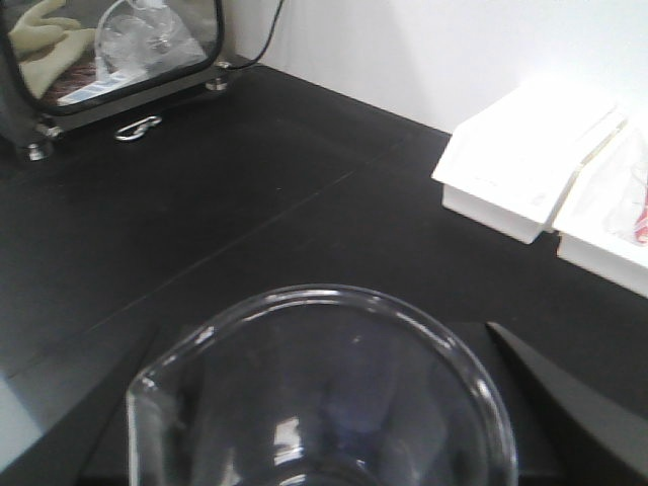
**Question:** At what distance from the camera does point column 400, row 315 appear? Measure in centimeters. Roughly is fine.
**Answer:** 11 cm

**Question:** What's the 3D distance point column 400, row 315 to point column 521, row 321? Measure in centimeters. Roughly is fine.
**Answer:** 51 cm

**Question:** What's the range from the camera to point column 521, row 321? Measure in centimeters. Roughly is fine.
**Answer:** 56 cm

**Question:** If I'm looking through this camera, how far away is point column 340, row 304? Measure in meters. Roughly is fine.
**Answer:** 0.11 m

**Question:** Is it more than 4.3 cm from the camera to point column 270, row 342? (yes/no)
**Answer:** yes

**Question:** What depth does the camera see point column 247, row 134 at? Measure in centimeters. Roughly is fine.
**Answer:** 89 cm

